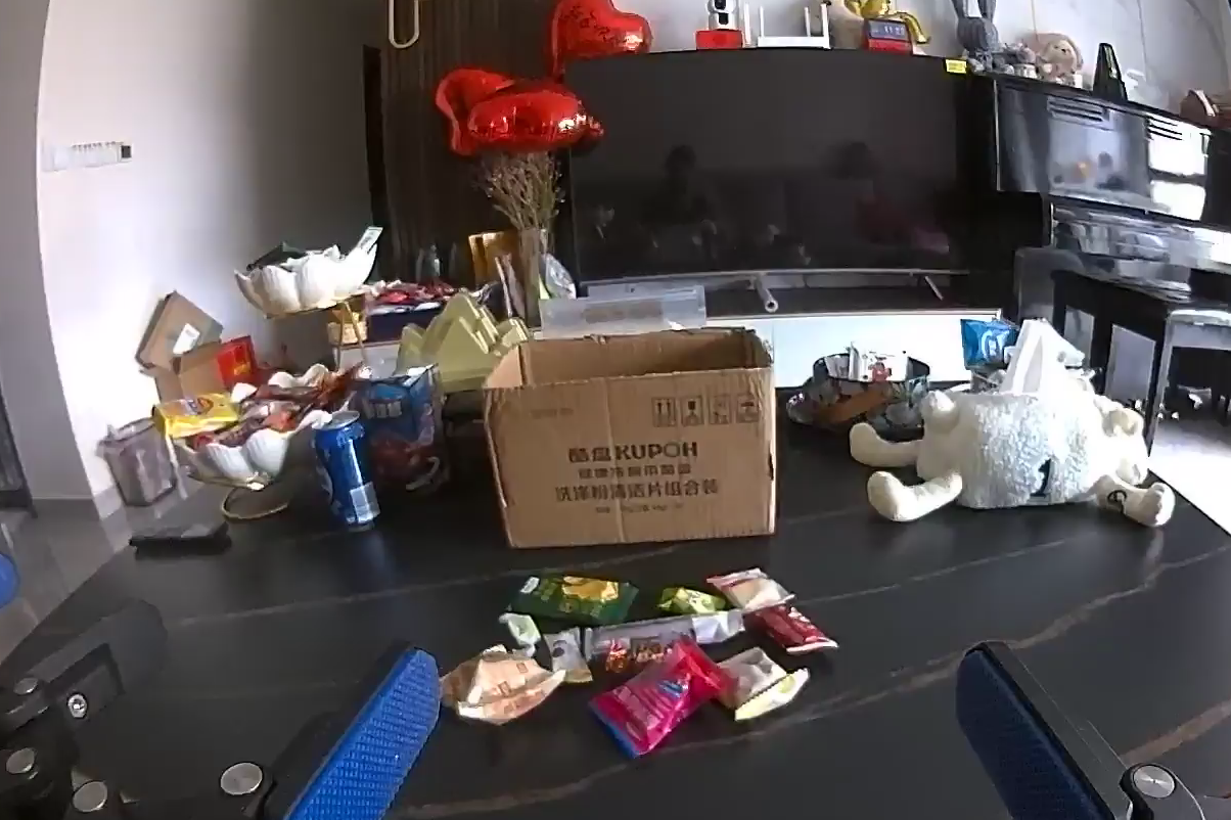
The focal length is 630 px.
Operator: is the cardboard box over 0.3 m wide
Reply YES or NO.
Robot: NO
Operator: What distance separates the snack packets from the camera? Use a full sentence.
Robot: The camera sees the snack packets at a depth of 0.398 m.
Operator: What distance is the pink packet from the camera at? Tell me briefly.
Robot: The camera depth at the pink packet is 0.342 m.
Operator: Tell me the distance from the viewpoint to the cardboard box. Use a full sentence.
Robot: The cardboard box lies at roughly 0.497 m from the camera.
